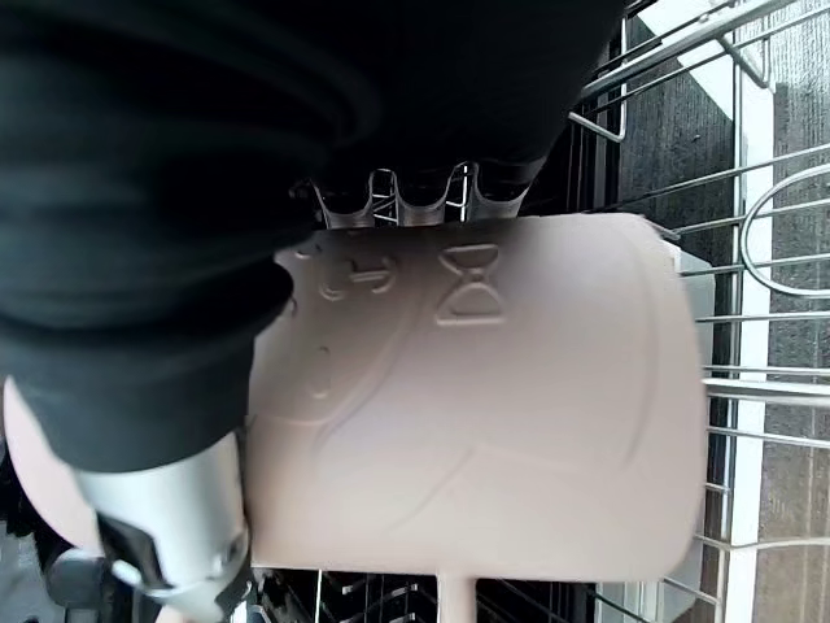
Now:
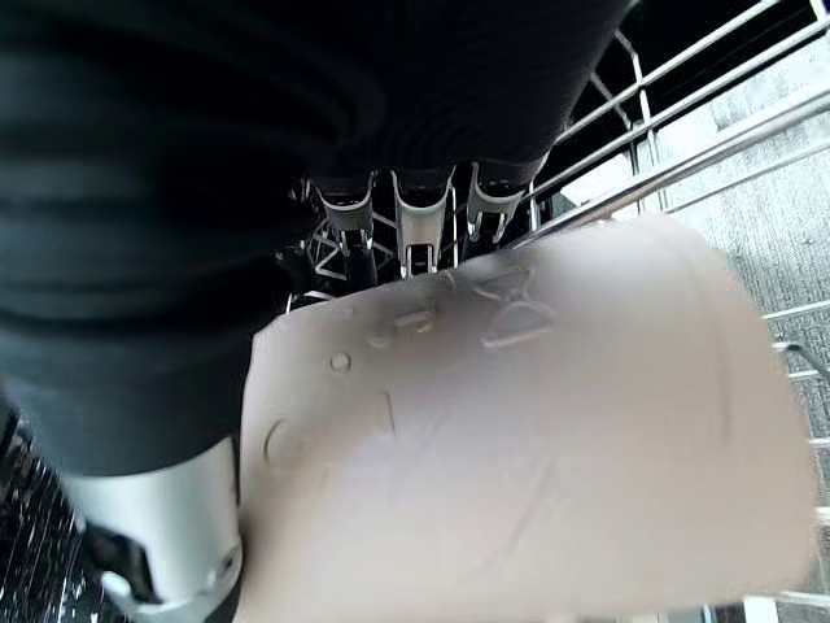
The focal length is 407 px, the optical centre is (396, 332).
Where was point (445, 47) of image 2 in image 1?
on the gripper
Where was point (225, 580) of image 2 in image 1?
on the gripper
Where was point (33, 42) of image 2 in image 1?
on the gripper
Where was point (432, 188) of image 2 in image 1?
on the gripper
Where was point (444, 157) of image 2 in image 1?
on the gripper
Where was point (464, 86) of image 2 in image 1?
on the gripper
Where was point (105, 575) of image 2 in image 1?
moved
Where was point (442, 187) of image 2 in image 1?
on the gripper
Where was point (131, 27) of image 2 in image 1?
on the gripper
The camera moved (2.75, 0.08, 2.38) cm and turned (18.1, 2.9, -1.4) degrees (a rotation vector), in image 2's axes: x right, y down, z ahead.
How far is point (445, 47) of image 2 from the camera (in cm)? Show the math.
In image 1: it moves with the camera, so can't triangulate
Estimated depth ≈ 5.6 cm
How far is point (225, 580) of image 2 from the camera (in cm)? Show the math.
In image 1: it moves with the camera, so can't triangulate
Estimated depth ≈ 8.0 cm
